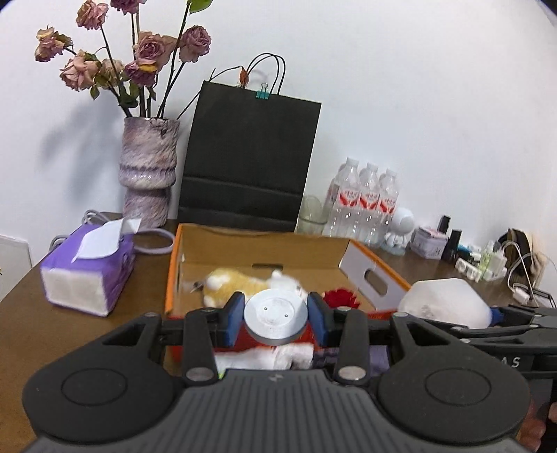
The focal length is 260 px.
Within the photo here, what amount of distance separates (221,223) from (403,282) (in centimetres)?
36.5

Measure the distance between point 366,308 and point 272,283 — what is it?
17.8 cm

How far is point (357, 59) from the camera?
0.54 metres

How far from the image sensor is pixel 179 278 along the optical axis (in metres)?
0.33

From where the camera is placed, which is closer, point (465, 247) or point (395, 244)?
point (395, 244)

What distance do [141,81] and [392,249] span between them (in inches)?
28.92

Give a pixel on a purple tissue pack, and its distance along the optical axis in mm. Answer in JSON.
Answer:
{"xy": [87, 265], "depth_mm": 238}

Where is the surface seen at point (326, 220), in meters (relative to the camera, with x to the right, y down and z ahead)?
(0.124, -0.035, 0.643)

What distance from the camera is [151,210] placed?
50.9 cm

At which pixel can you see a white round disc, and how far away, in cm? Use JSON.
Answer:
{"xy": [276, 316], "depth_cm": 13.3}

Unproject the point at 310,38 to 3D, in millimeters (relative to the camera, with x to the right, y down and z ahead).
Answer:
(83, -484, 507)

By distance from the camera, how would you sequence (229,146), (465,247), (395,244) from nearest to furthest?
(229,146) → (395,244) → (465,247)

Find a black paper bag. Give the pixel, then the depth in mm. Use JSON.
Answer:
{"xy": [249, 156], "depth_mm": 501}

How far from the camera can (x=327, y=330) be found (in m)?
0.10

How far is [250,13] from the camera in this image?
460 millimetres

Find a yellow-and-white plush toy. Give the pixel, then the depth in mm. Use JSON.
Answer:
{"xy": [240, 284], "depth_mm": 303}

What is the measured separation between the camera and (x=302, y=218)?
633 millimetres

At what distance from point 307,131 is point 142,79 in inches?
12.99

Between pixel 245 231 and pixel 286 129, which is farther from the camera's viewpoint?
pixel 286 129

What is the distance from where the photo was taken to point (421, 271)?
0.60 m

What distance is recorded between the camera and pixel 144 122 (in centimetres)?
41.9
